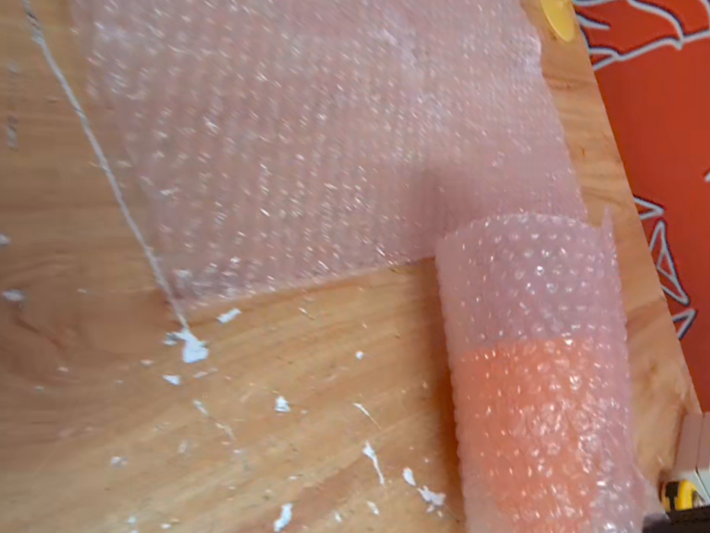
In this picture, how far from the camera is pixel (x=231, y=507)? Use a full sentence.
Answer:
In camera coordinates, pixel (x=231, y=507) has a depth of 20.7 cm.
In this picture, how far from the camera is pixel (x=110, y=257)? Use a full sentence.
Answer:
In camera coordinates, pixel (x=110, y=257) has a depth of 21.4 cm.
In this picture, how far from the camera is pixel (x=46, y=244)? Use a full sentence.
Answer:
In camera coordinates, pixel (x=46, y=244) has a depth of 20.4 cm.
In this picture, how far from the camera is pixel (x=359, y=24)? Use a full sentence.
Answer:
In camera coordinates, pixel (x=359, y=24) has a depth of 34.7 cm.
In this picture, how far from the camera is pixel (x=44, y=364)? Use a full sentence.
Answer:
In camera coordinates, pixel (x=44, y=364) has a depth of 19.1 cm.
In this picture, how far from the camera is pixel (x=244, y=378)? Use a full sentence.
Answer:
In camera coordinates, pixel (x=244, y=378) has a depth of 22.8 cm.
